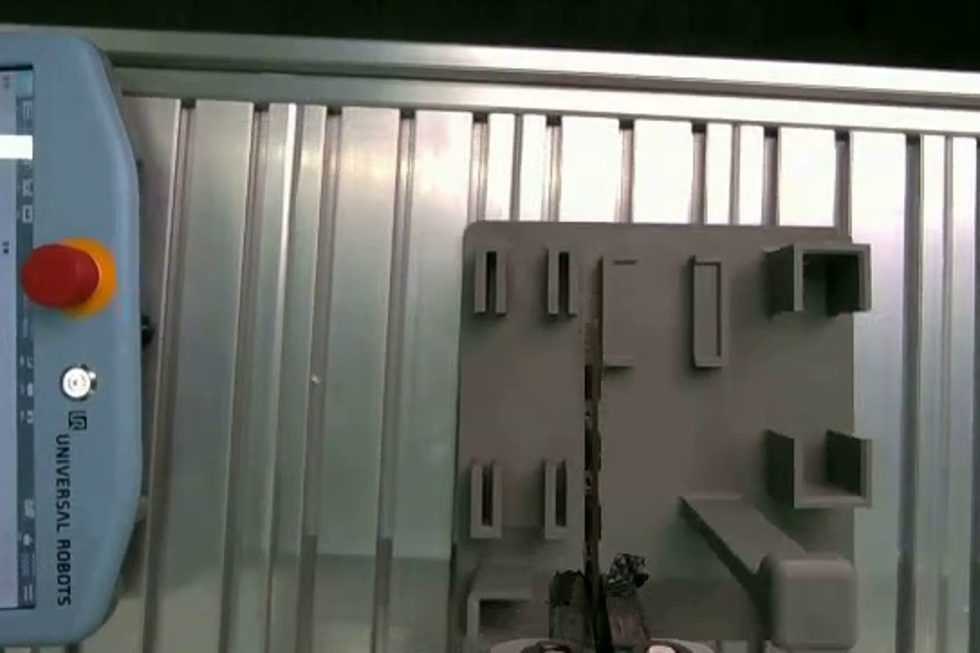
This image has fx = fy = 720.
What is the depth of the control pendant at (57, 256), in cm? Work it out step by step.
True span: about 28.9 cm
Edge pixels: (57, 36), (57, 644)
Apparent span = 644 - 36 = 608 px
Distance = focal length * true span / apparent span = 720 * 28.9 / 608 = 34.2 cm
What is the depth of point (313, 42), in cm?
38.5
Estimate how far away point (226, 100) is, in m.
0.383
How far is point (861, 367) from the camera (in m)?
0.383
